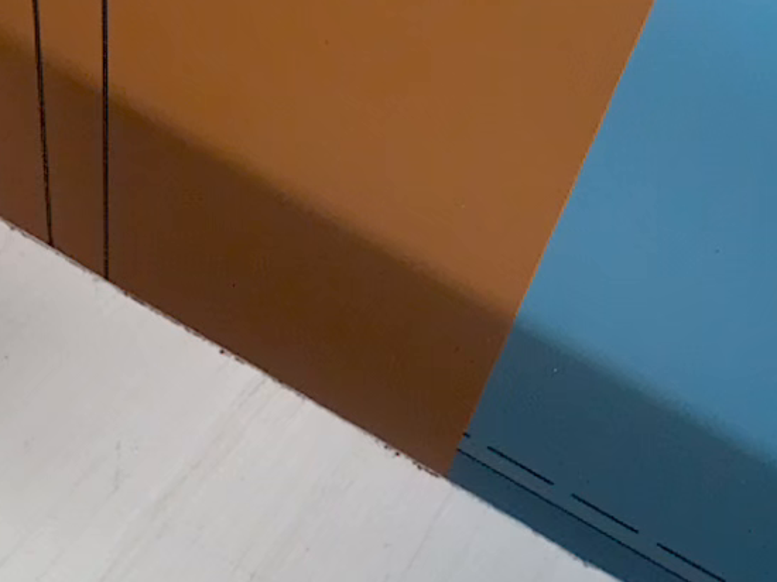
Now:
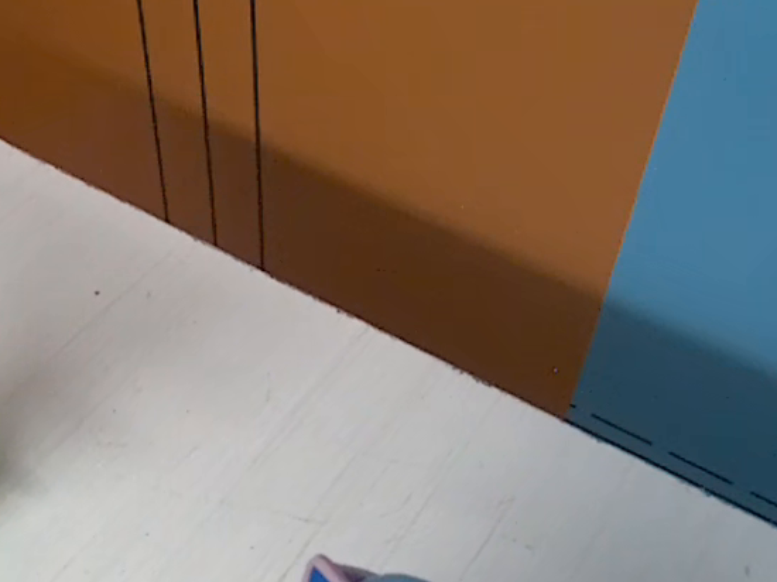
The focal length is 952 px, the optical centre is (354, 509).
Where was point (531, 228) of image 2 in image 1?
[435, 230]
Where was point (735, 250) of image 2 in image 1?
[672, 280]
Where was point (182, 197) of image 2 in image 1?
[6, 149]
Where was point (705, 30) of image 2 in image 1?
[669, 16]
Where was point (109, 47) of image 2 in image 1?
out of view
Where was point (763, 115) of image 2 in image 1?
[726, 127]
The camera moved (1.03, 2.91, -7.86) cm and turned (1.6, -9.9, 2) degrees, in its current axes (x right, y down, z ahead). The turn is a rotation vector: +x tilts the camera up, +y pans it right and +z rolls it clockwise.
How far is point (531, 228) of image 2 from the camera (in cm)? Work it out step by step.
Match in image 1: (435, 230)
Lens distortion: small, but non-square pixels can throw off triangulation
Estimated depth ≈ 45.4 cm
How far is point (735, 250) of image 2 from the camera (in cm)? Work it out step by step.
Match in image 1: (672, 280)
Lens distortion: small, but non-square pixels can throw off triangulation
Estimated depth ≈ 40.6 cm
